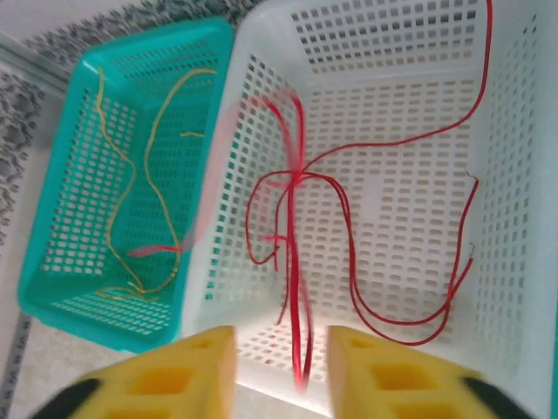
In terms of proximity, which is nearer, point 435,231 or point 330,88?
point 435,231

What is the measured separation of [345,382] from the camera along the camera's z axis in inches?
2.76

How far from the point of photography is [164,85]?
1.584ft

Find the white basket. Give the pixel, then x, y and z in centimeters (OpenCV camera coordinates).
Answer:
(392,39), at (11.1, -17.0, 33.3)

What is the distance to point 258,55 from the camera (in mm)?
351

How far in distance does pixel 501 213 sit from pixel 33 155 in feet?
2.376

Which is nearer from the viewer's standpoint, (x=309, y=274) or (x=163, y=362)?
(x=163, y=362)

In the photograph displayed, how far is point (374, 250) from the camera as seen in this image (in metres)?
0.339

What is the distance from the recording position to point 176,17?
1.479 feet

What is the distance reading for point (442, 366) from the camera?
0.223 ft

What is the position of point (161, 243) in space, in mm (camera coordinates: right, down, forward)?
(-159, 42, 464)

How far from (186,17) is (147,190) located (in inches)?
9.44

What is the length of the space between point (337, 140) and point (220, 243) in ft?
0.562

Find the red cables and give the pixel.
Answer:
[296, 183]

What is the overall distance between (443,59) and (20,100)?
0.671m

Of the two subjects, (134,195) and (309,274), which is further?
(134,195)

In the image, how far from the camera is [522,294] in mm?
211

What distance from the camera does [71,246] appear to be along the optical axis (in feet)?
1.507

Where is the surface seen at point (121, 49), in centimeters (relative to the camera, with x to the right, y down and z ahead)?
(-20.1, -20.8, 43.3)
